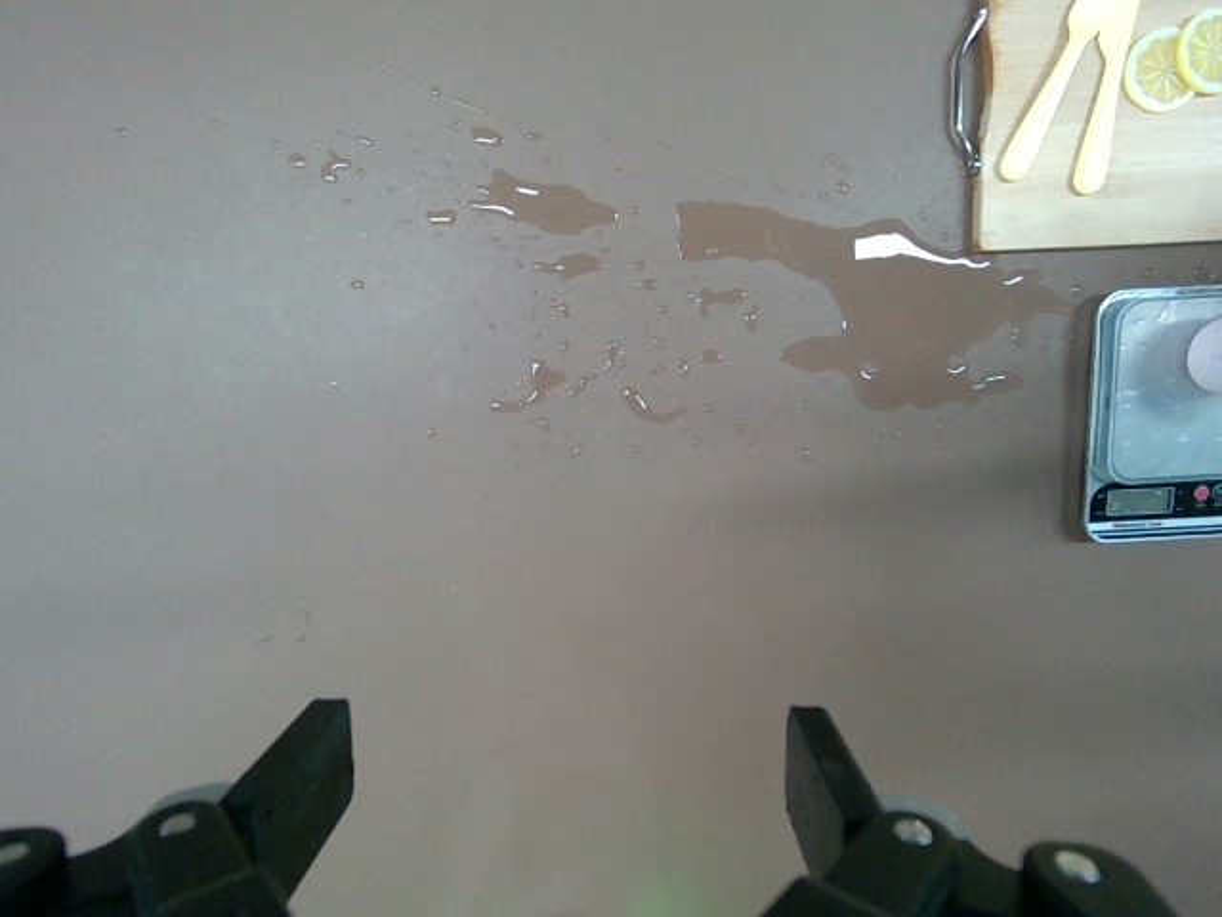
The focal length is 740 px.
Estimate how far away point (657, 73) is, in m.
0.553
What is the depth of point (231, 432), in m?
0.597
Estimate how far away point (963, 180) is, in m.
0.569
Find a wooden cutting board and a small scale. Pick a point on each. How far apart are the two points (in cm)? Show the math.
Wooden cutting board: at (1159, 195), depth: about 55.9 cm
Small scale: at (1156, 363), depth: about 56.0 cm
Gap in the image plane: about 12.8 cm
Depth gap = 56.0 - 55.9 = 0.1 cm
Total distance = sqrt(gap in the image plane^2 + depth gap^2) = sqrt(12.8^2 + 0.1^2) = 12.8 cm
